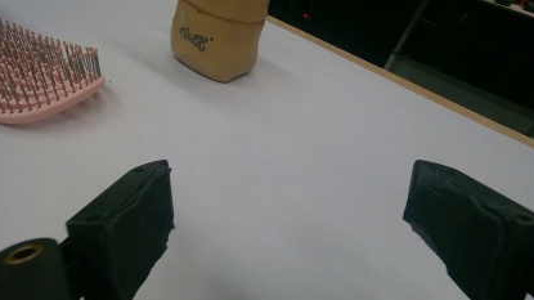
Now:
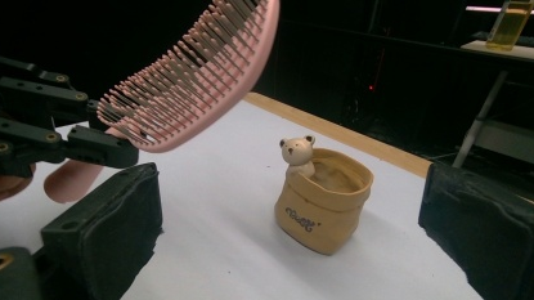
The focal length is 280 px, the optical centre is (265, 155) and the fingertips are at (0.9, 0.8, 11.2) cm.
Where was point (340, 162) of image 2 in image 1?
out of view
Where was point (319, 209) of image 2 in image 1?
[212, 19]
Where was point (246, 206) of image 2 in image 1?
[141, 42]
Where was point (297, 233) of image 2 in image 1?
[192, 58]
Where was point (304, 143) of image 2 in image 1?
out of view
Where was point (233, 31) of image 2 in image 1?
out of view
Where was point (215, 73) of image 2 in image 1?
out of view
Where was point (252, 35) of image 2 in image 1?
out of view
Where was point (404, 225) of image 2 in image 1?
[306, 78]
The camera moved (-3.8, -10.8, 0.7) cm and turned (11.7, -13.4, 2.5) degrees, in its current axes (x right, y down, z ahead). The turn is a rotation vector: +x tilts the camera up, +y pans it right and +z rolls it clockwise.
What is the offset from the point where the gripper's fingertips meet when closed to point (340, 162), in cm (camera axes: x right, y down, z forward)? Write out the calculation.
Same point in image 1: out of view, so can't triangulate
Depth by eye ~ 28.3 cm
Right of the camera = (x - centre x) * depth / focal length = (340 - 265) * 28.3 / 280 = 7.6 cm
Down from the camera = (y - centre y) * depth / focal length = (162 - 155) * 28.3 / 280 = 0.7 cm
Offset = (right, down, depth) - fingertips = (7.6, 0.7, 28.3) - (0.9, 0.8, 11.2) = (6.7, -0.1, 17.1) cm
Between the fingers? no
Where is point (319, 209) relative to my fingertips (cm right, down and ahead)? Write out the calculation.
Same point in image 1: (212, 19)
Lens distortion: small
Corrected for the turn = (212, 19) rotated by (-11.7, 13.4, -2.5) degrees = (276, 87)
Shift in y = 87 - 209 = -122 px
Pixels from centre = 87 - 155 = -68 px
Depth = (focal length * move down - pixels from centre * move ahead) / shift = (280 * (-10.8) - (-68) * 0.7) / (-122) = (-3024 - (-47.6)) / (-122) = -2976.4 / (-122) = 24.4 cm
Right of the camera = (x - centre x) * depth / focal length = (319 - 265) * 24.4 / 280 = 4.7 cm
Down from the camera = (y - centre y) * depth / focal length = (209 - 155) * 24.4 / 280 = 4.7 cm
Offset = (right, down, depth) - fingertips = (4.7, 4.7, 24.4) - (0.9, 0.8, 11.2) = (3.8, 3.9, 13.2) cm
Between the fingers? no
